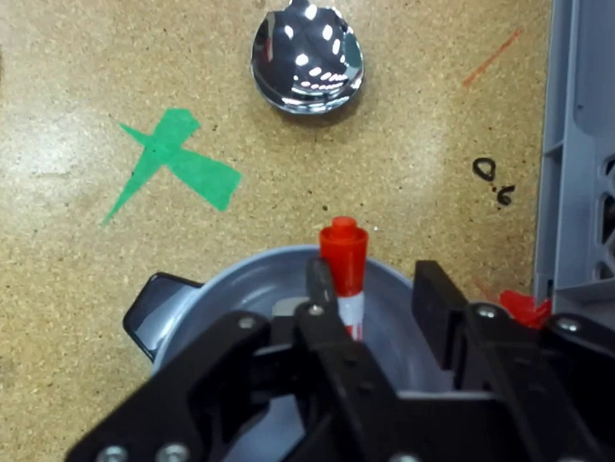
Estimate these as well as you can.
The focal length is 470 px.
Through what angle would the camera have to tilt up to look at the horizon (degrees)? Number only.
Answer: 77
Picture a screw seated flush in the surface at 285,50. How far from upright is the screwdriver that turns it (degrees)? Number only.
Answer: 22
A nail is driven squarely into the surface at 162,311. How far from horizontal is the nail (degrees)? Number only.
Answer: 88
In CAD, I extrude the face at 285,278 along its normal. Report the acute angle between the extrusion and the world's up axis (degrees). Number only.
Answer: 49
